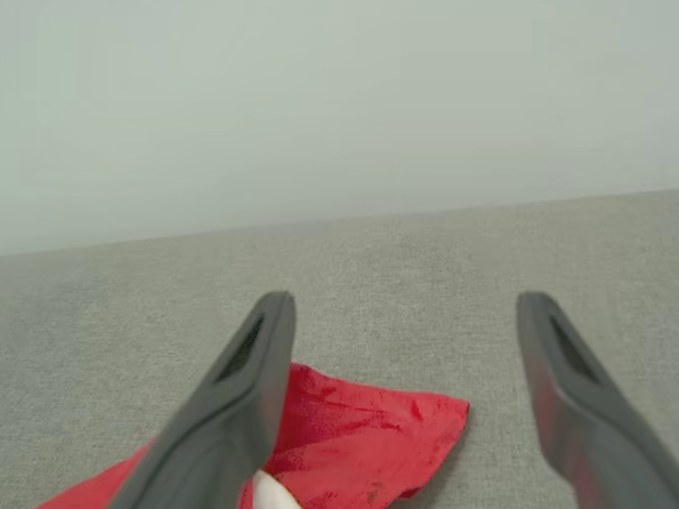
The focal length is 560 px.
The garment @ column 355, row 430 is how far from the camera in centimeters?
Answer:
29.1 cm
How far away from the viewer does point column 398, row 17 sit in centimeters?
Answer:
59.1 cm
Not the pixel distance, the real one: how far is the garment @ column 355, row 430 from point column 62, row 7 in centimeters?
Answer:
61.3 cm
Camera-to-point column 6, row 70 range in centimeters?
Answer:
72.1 cm
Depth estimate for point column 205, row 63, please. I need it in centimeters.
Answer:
66.2 cm
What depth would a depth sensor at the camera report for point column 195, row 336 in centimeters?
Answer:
41.2 cm
